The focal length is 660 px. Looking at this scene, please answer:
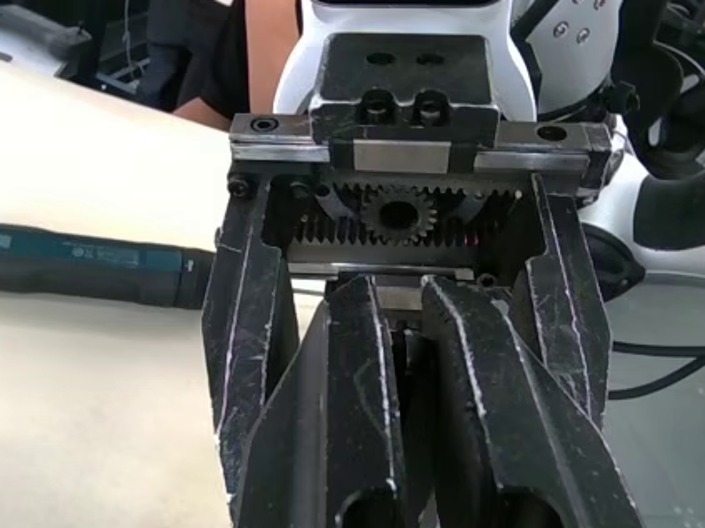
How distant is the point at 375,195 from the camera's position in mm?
132

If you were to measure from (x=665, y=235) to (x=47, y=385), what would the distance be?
0.300 m

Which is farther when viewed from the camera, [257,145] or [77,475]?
[77,475]

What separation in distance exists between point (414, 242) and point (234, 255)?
0.040m

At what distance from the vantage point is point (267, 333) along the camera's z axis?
9.7 centimetres

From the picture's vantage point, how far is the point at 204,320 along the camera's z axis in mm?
107

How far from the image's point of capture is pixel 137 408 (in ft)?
1.053

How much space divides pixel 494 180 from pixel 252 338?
55 mm

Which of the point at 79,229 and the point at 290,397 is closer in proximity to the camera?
the point at 290,397

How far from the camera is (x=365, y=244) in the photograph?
0.460ft

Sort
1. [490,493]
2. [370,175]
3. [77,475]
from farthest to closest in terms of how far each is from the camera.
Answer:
1. [77,475]
2. [370,175]
3. [490,493]

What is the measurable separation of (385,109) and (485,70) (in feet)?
0.071

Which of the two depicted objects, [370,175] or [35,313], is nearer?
[370,175]

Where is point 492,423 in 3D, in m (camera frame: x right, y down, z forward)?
(0.013, 0.015, 0.063)

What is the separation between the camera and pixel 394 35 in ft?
0.435

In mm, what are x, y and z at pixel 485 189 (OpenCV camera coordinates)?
(25, -14, 124)

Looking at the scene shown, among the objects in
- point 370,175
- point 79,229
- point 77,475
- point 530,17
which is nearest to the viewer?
point 370,175

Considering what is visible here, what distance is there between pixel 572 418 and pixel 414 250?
0.250ft

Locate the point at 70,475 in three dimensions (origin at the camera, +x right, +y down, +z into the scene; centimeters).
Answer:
(-12.0, 9.0, 28.1)

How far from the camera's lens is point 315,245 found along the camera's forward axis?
140mm

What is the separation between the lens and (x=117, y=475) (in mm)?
288

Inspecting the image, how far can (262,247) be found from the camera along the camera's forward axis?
0.382 ft

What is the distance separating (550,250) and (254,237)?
5.2cm
